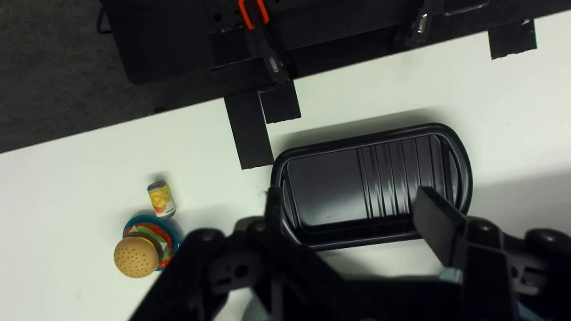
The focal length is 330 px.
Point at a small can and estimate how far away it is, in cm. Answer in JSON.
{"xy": [162, 199], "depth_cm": 49.5}
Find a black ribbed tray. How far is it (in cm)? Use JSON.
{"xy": [330, 187], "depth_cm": 47.2}
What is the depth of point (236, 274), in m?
0.116
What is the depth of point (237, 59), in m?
0.432
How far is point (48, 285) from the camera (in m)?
0.595
